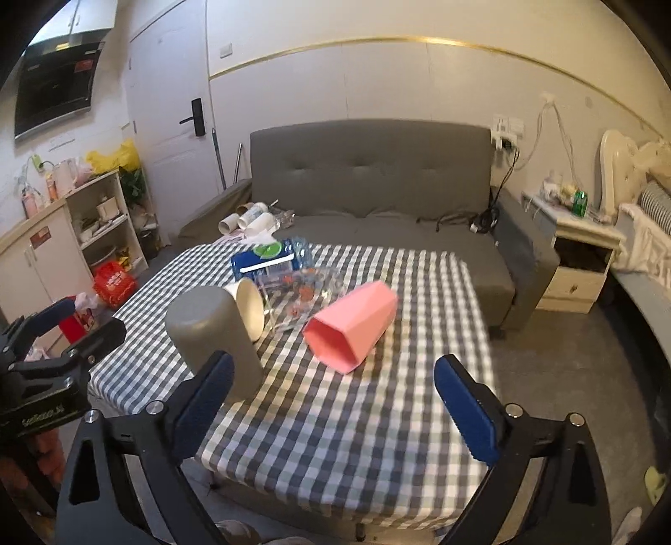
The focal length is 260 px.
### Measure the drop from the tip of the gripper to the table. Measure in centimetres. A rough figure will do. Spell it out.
Twelve centimetres.

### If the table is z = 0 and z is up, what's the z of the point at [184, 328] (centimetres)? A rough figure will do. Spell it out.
Ten centimetres.

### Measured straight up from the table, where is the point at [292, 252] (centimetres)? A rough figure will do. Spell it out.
Six centimetres.

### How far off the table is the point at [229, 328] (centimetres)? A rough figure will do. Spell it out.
Eight centimetres.

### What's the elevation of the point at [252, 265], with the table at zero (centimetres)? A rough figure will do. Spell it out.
Six centimetres.

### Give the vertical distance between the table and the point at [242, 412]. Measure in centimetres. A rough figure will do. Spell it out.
Zero centimetres.

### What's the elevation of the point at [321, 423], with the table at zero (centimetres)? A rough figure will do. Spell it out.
Zero centimetres.

